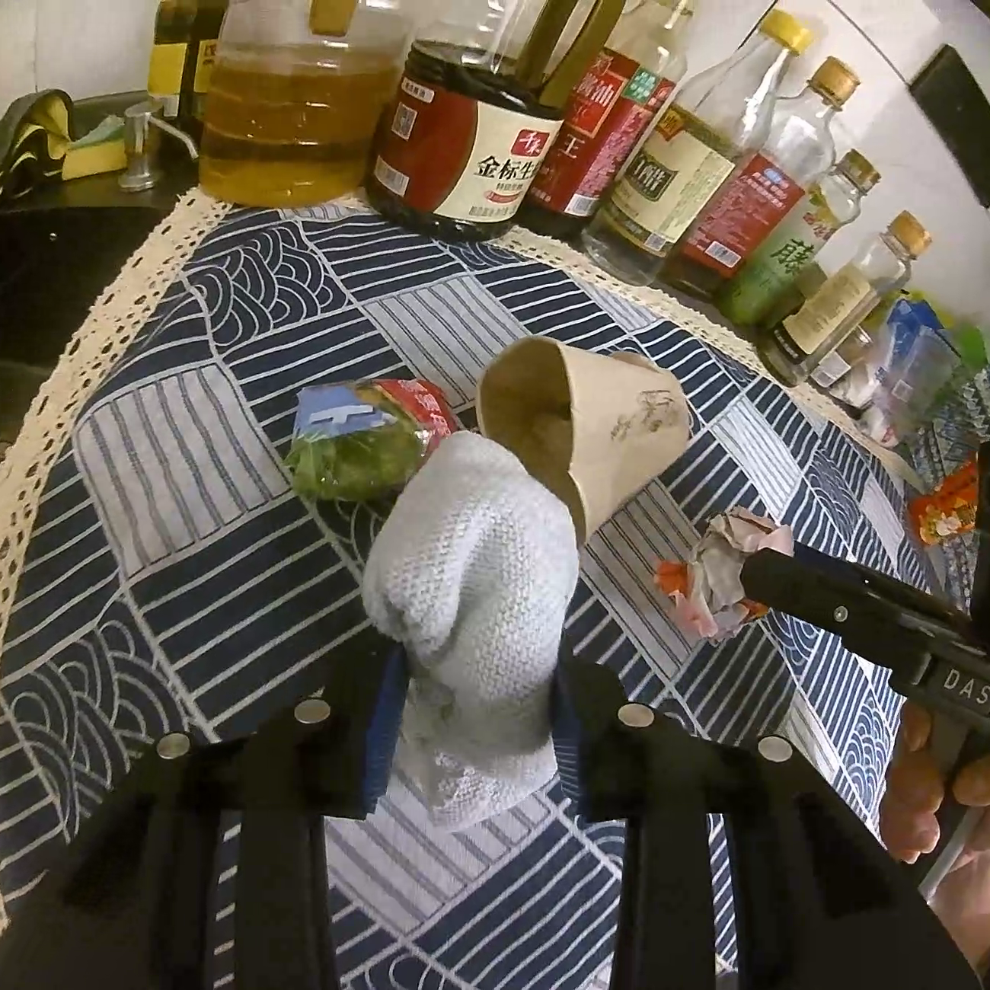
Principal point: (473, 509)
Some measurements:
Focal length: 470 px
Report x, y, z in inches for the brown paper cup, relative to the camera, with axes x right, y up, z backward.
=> (1.5, 1.1, -6.0)
